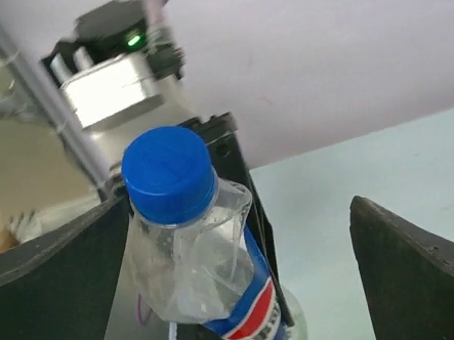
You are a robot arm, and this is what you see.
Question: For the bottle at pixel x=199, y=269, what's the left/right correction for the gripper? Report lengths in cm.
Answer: left 1.5

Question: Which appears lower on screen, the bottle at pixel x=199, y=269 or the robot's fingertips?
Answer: the bottle at pixel x=199, y=269

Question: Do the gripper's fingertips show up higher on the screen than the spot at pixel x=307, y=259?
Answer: yes

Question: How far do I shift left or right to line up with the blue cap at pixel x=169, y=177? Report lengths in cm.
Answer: left 2.2

